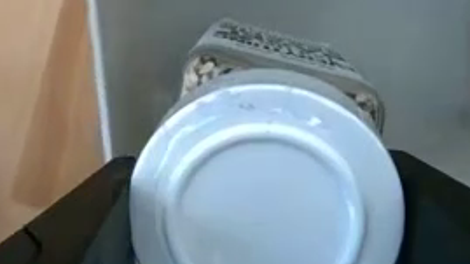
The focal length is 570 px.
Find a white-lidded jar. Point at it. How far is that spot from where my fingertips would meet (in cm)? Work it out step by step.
Where the fingertips would meet: pixel (252, 177), depth ≈ 11.0 cm
White-lidded jar: pixel (268, 205), depth ≈ 8.8 cm
Ahead = object depth − fingertip depth = 8.8 − 11.0 = -2.2 cm
Right of the fingertips ≈ 0.0 cm
Down from the fingertips ≈ 0.1 cm
Total distance = √(ahead² + right² + down²) = √((-2.2)² + 0.0² + 0.1²) = 2.2 cm
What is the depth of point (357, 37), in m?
0.211
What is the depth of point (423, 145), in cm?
21.5
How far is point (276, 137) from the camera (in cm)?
8.6
